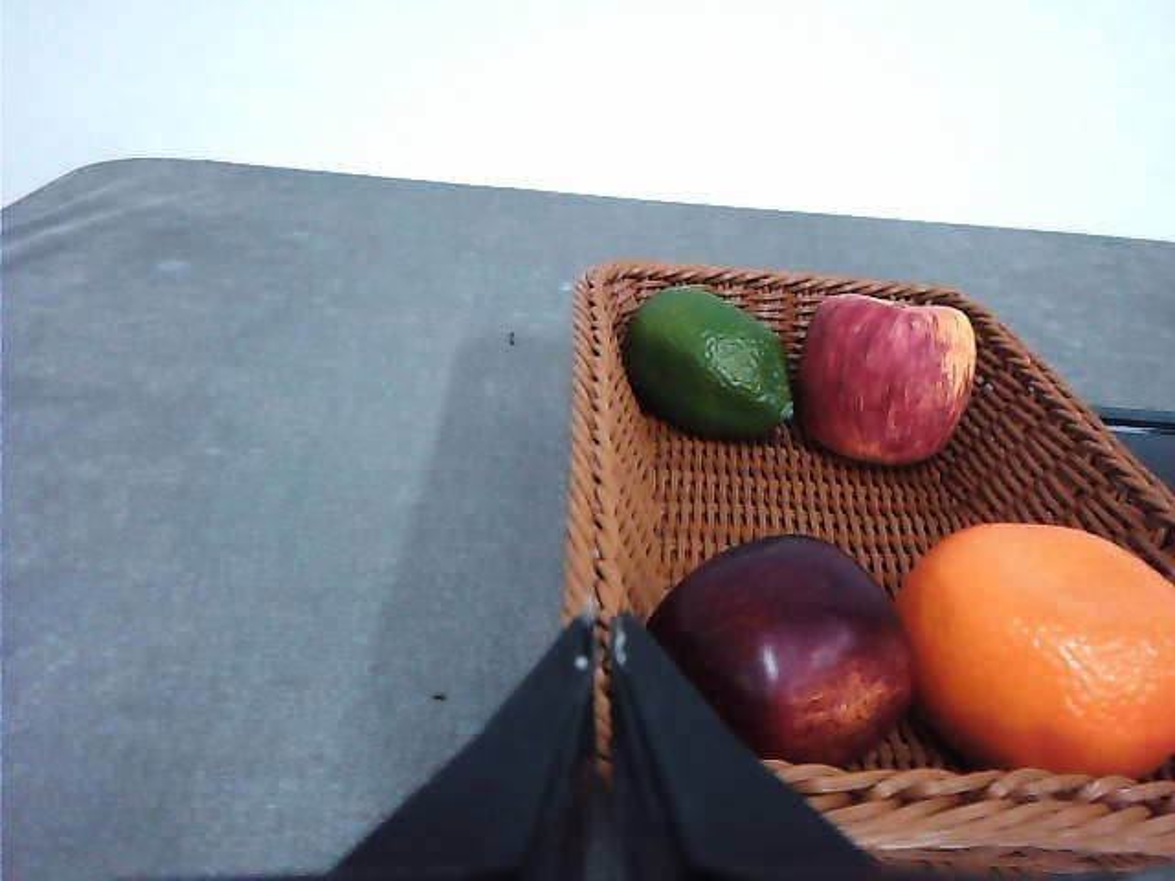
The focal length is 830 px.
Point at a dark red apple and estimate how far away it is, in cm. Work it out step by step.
Position in the image: (784, 643)
Opposite edges: (718, 554), (878, 742)
Apparent span = √((878 - 718)² + (742 - 554)²) = 247 px
Actual span ≈ 6.0 cm
Distance from the camera = focal length × actual span / apparent span = 830 × 6.0 / 247 = 20.2 cm
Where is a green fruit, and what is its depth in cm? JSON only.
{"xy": [707, 364], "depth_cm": 34.6}
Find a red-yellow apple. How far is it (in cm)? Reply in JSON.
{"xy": [885, 375], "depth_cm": 32.9}
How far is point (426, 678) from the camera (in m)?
0.263
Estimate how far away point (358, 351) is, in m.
0.438
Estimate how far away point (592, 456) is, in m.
0.260
